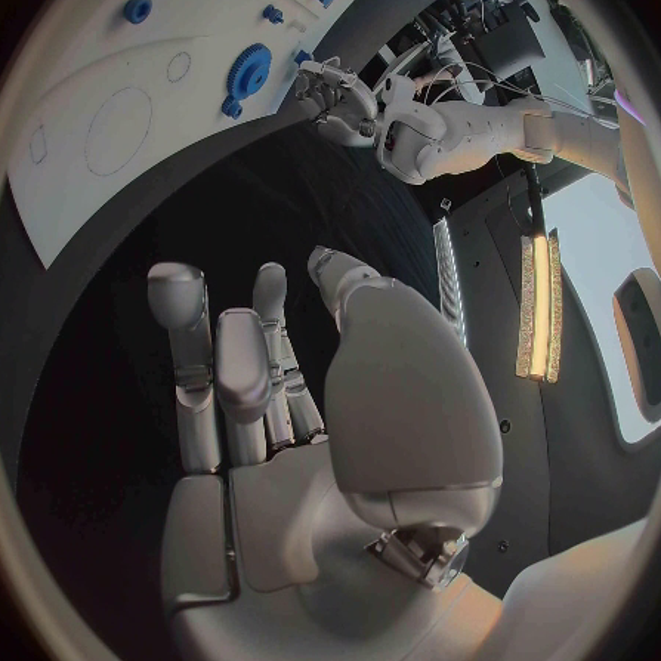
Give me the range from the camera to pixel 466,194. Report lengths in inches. 85.1 inches
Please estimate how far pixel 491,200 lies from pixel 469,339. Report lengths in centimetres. 159.1 centimetres
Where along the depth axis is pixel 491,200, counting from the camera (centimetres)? 181.6 centimetres
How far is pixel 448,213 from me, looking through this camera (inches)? 97.7 inches
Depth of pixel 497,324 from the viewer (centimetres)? 135.4 centimetres
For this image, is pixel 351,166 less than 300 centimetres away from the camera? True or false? true
